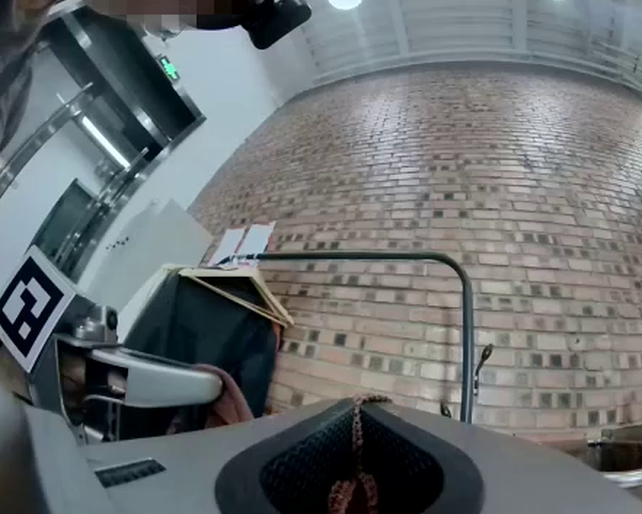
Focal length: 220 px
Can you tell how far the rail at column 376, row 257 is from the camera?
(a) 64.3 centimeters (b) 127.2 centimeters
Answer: (a) 64.3 centimeters
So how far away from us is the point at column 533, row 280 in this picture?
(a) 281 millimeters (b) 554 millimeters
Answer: (b) 554 millimeters
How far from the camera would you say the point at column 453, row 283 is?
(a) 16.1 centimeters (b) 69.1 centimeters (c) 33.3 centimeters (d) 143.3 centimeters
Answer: (b) 69.1 centimeters
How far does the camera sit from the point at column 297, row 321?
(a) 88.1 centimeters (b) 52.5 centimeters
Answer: (a) 88.1 centimeters
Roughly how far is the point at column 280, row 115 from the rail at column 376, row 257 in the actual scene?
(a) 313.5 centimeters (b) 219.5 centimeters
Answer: (a) 313.5 centimeters
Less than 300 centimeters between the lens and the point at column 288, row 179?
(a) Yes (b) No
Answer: (a) Yes
